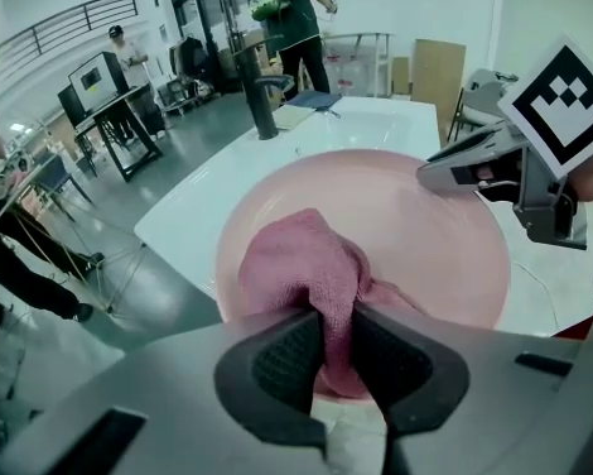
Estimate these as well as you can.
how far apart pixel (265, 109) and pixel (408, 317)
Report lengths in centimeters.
Roughly 40.5 centimeters
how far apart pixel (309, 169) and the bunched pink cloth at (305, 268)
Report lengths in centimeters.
Roughly 16.4 centimeters
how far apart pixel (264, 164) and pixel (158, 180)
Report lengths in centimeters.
Roughly 186.3 centimeters
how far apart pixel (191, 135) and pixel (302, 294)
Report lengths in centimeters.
Roughly 284.1 centimeters
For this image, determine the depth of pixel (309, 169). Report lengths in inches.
Roughly 9.1 inches
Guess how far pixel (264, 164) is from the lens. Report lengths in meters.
Roughly 0.338 meters
